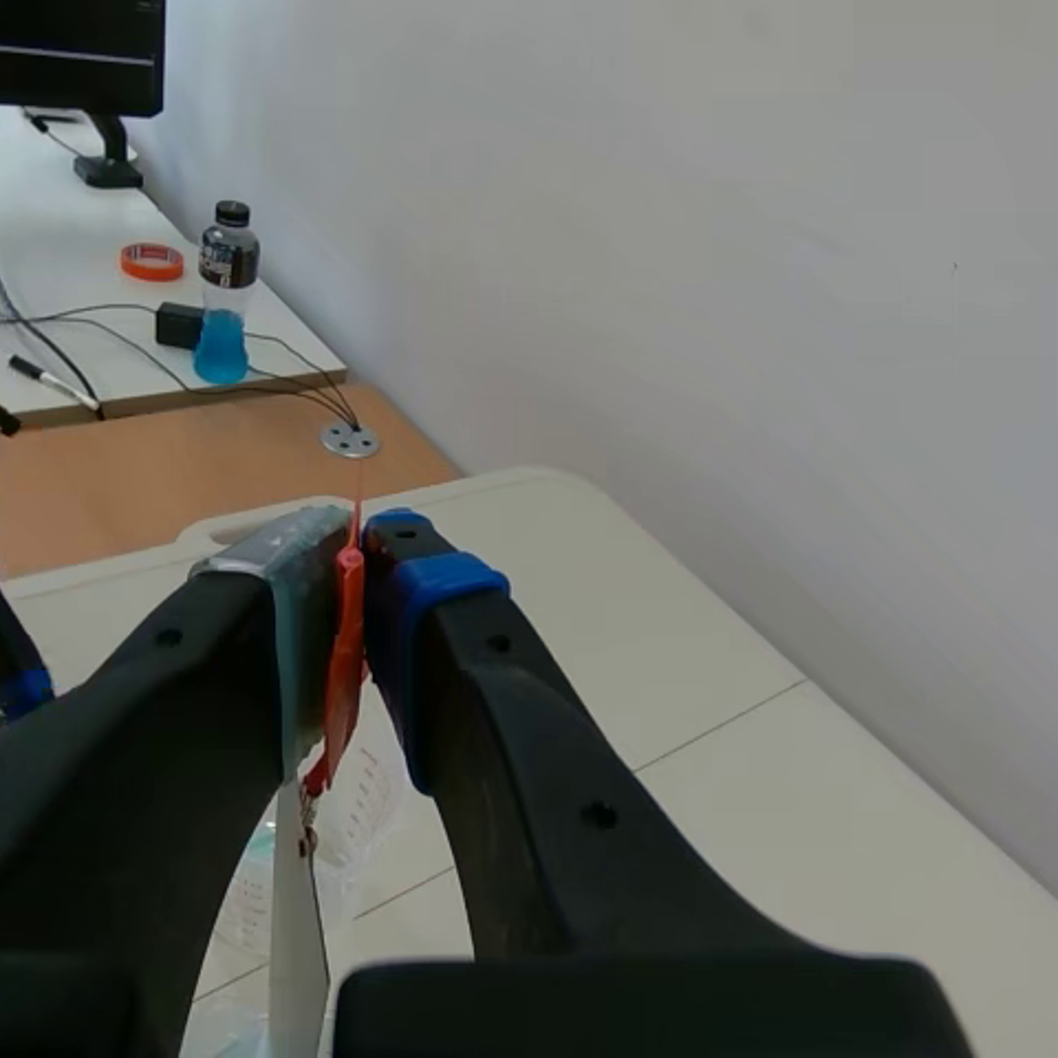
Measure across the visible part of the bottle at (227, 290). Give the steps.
Physical size ≈ 23.2 cm
Opposite edges: (223, 383), (231, 202)
Size in the image = √((231 − 223)² + (383 − 202)²) = 181 px
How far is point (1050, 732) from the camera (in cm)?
60.6
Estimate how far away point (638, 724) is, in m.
0.54
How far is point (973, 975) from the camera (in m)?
0.45
